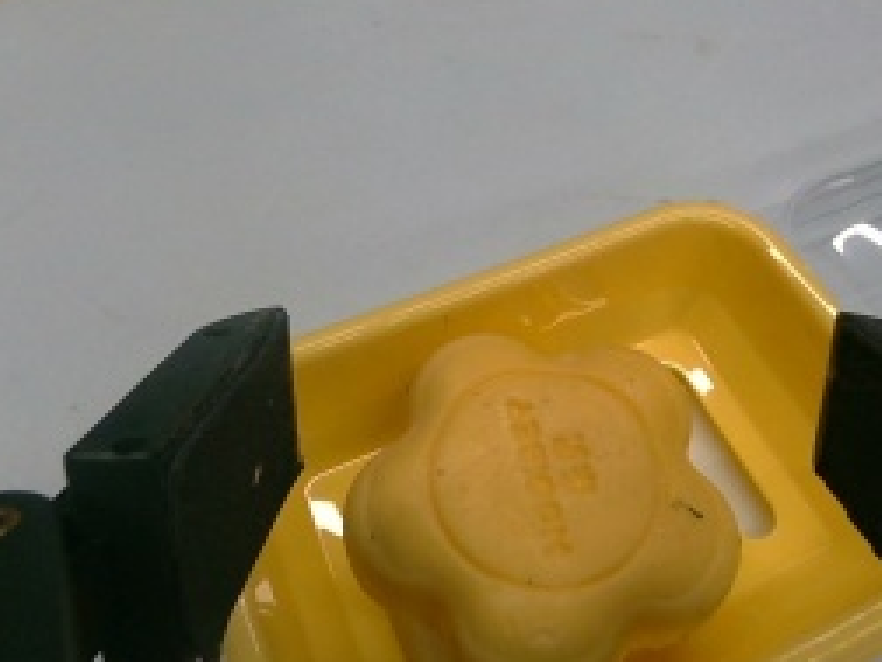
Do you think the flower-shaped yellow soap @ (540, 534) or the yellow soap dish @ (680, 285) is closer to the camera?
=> flower-shaped yellow soap
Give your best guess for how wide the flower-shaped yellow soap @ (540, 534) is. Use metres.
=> 0.059
